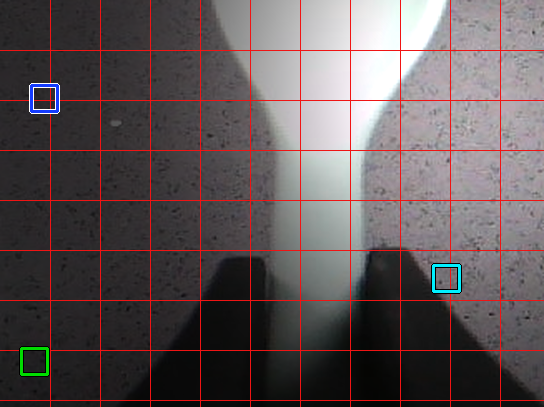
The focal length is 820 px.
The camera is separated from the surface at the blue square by 43.5cm.
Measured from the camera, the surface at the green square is 37.7cm away.
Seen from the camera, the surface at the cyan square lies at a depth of 43.2cm.
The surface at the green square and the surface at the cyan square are 20.2cm apart.
